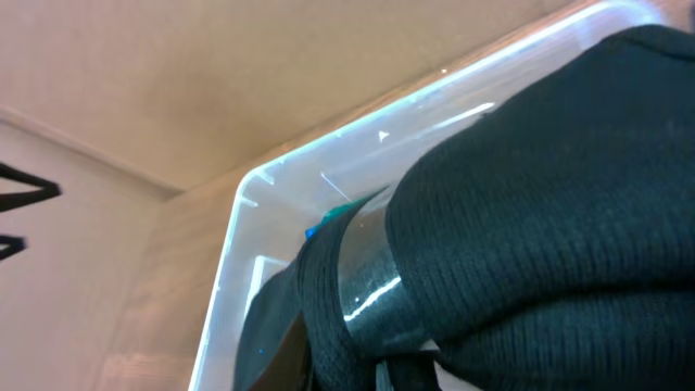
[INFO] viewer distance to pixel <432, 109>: 297 mm
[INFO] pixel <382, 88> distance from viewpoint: 542 mm
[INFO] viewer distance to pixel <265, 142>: 682 mm
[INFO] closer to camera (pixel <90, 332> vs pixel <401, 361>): Pixel <401, 361>
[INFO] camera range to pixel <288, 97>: 573 mm
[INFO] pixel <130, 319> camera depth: 769 mm
